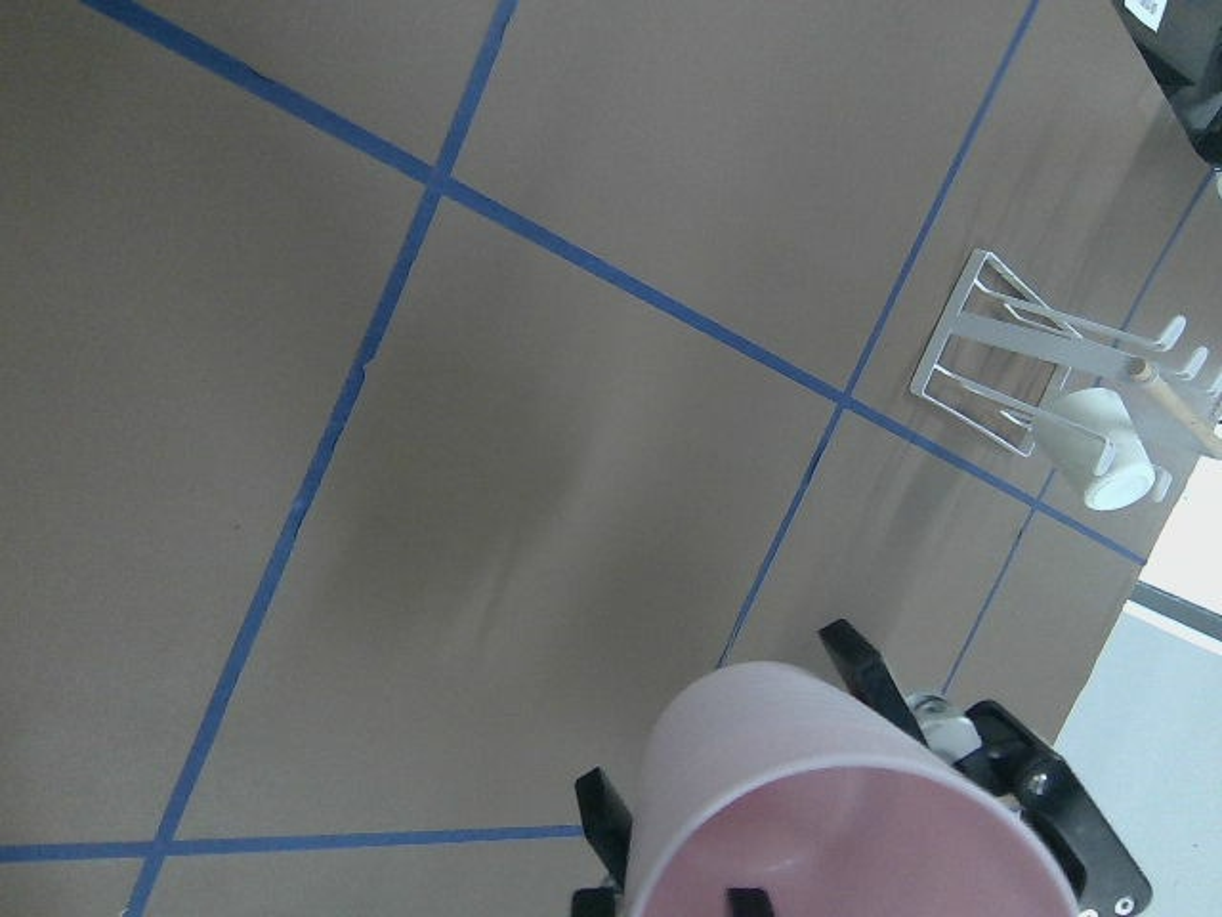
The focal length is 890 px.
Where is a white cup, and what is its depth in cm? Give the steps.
Location: (1096, 409)
Endpoints: (1066, 396), (1121, 507)
Span in the image = sqrt((1121 - 1066)^2 + (507 - 396)^2) = 124 px
Real span: about 10.2 cm
Distance from the camera = focal length * real span / span in the image = 890 * 10.2 / 124 = 73.2 cm
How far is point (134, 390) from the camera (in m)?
0.405
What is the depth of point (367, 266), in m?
0.449
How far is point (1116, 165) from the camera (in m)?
0.837
